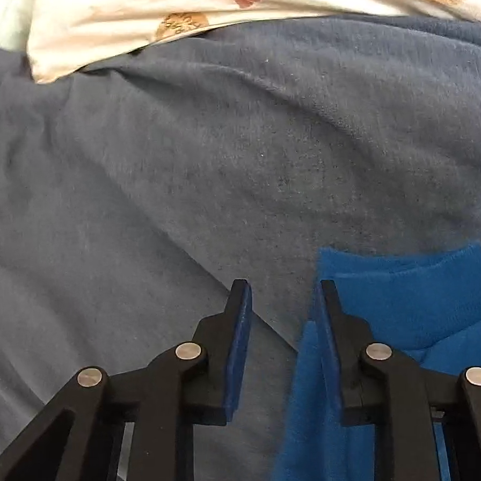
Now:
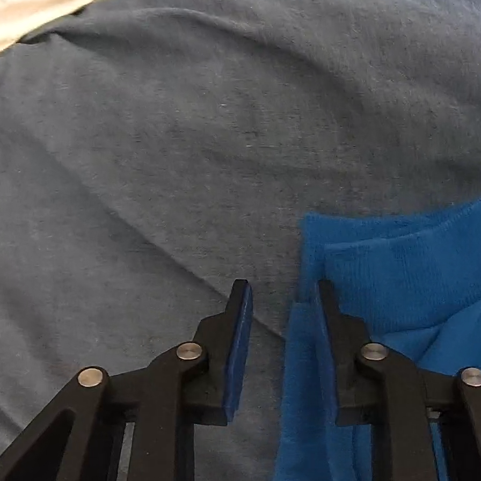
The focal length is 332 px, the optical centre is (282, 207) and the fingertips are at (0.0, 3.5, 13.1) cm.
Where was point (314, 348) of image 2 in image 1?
[319, 357]
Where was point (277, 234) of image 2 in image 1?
[298, 264]
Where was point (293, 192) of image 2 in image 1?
[313, 232]
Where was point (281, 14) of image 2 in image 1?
[314, 80]
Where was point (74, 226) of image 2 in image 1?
[125, 242]
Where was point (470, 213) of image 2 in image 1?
[461, 257]
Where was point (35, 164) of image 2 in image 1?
[91, 183]
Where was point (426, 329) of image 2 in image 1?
[417, 351]
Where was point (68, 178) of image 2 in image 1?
[123, 200]
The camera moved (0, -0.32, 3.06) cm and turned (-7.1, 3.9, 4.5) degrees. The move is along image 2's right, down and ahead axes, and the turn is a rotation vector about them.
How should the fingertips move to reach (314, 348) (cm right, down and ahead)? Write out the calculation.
Same point in image 1: (319, 357)
Lens distortion: too large to triangulate
Estimated depth ≈ 11.6 cm
Right of the camera ≈ 1.2 cm
Down from the camera ≈ 5.3 cm
Offset = (right, down, depth) − fingertips = (1.2, 5.3, 11.6) − (0.0, 3.5, 13.1) = (1.2, 1.8, -1.5) cm
Would the fingertips close on that exact spot? maybe
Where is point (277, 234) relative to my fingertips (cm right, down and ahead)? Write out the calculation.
Same point in image 1: (298, 264)
Lens distortion: small
With the camera's turn undone = (298, 264) rotated by (7.1, -3.9, -4.5) degrees = (278, 222)
Shift in y = 222 − 234 = -12 px
Pixels from centre = 222 − 207 = 15 px
Depth = (focal length × move down − pixels from centre × move ahead) ÷ shift = (332 × (-0.32) − 15 × 3.06) ÷ (-12) = (-106.24 − 45.9) ÷ (-12) = -152.14 ÷ (-12) = 12.7 cm
Right of the camera = (x − centre x) × depth ÷ focal length = (277 − 282) × 12.7 ÷ 332 = -0.2 cm
Down from the camera = (y − centre y) × depth ÷ focal length = (234 − 207) × 12.7 ÷ 332 = 1.0 cm
Offset = (right, down, depth) − fingertips = (-0.2, 1.0, 12.7) − (0.0, 3.5, 13.1) = (-0.2, -2.5, -0.4) cm
Would the fingertips close on that exact spot? no
